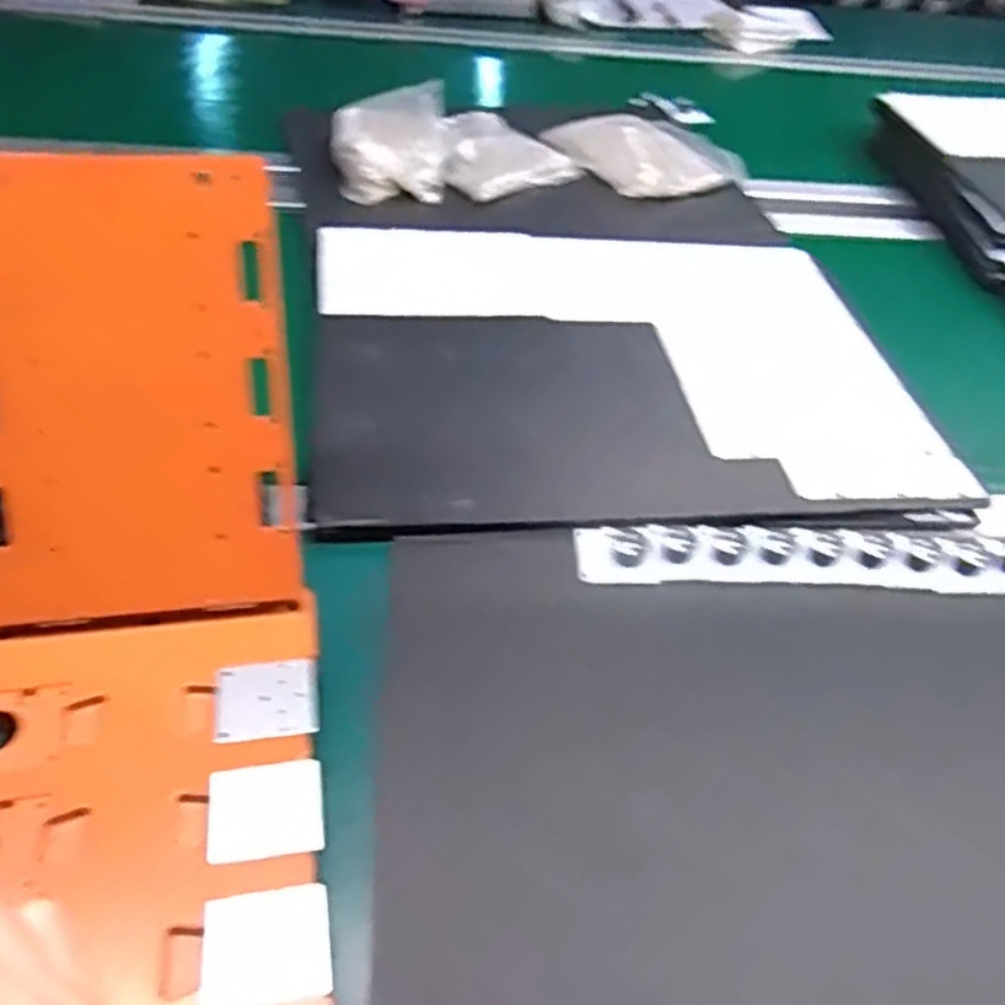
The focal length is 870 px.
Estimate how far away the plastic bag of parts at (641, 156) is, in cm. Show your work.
Edge pixels: (540, 134), (736, 181)
Actual size ≈ 23.1 cm
Apparent size = √((736 - 540)² + (181 - 134)²) = 202 px
Distance = focal length · actual size / apparent size = 870 · 23.1 / 202 = 99.5 cm
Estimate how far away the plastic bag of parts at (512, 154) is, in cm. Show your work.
Edge pixels: (443, 172), (582, 173)
Actual size ≈ 15.4 cm
Apparent size = √((582 - 443)² + (173 - 172)²) = 139 px
Distance = focal length · actual size / apparent size = 870 · 15.4 / 139 = 96.4 cm
